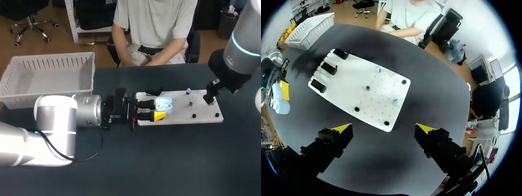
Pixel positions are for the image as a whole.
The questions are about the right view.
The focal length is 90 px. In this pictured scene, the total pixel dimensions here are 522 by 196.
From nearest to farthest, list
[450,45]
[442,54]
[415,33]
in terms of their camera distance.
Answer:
[415,33], [450,45], [442,54]

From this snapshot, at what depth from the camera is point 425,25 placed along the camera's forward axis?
1.416 feet

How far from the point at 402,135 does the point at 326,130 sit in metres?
0.192

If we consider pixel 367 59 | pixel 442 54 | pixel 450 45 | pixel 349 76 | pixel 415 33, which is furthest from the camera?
pixel 442 54

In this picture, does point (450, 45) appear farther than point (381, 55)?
Yes

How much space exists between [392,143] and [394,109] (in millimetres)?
92

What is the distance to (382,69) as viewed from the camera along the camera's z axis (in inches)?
9.65

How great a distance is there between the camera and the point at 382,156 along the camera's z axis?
0.190 metres

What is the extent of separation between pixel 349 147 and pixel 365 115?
0.332 feet

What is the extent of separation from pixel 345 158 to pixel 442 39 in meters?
2.309

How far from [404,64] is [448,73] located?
210 millimetres

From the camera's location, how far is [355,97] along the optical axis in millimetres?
213

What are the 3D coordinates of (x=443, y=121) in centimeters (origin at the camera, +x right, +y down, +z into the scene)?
(19.8, 9.2, 24.2)

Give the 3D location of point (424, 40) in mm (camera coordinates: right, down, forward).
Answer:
(362, -521, 646)

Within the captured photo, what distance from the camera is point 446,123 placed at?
242 mm

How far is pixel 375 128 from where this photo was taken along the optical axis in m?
0.207

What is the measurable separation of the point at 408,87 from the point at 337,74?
21.3cm

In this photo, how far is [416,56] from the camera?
0.949ft

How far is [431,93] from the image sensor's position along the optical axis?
0.258 m

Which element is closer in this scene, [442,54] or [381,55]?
[381,55]

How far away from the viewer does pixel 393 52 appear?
278mm

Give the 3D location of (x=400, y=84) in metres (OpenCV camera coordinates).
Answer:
(0.038, -0.031, 0.241)

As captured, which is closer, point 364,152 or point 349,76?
point 364,152
